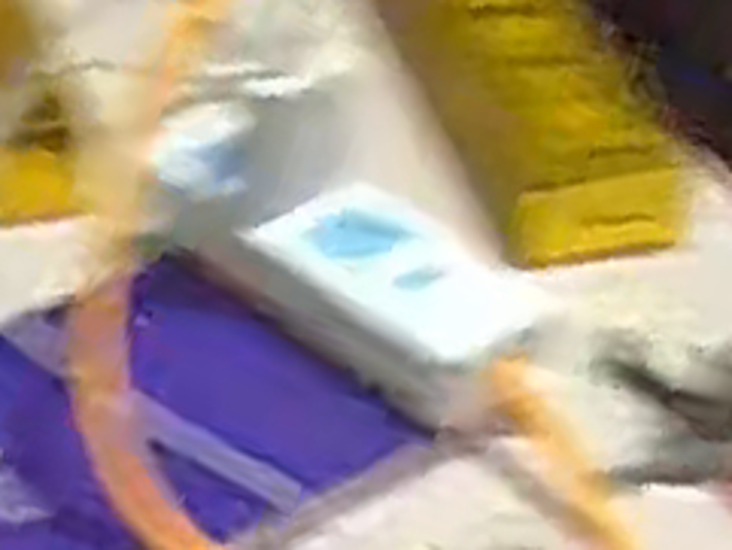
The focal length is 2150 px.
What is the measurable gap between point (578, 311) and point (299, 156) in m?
0.118

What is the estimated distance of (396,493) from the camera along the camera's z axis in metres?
0.719

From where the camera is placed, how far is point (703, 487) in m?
0.729

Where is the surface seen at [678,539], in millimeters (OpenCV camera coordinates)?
(104, 88, 714)

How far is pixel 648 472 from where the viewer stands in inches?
28.79

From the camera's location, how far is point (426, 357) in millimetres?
752

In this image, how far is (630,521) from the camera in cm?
71.9

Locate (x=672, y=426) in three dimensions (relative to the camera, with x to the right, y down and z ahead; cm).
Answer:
(10.7, 5.3, 74.9)

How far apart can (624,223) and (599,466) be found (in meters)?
0.140

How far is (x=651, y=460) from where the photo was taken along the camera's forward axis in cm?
73.6

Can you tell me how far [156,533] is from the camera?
0.689 metres

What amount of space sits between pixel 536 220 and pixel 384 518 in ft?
0.510

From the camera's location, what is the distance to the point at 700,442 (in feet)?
2.447

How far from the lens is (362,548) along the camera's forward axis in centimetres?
70.2

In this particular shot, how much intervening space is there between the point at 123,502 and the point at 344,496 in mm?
76

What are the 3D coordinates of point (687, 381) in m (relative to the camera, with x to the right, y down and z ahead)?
(0.116, 0.038, 0.770)
